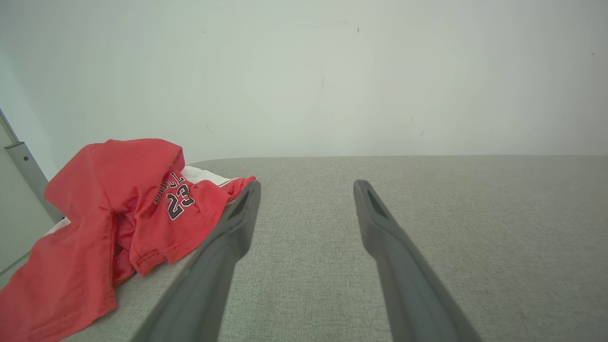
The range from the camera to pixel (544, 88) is 536mm.
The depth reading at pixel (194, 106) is 627mm.
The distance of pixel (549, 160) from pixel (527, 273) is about 349mm.
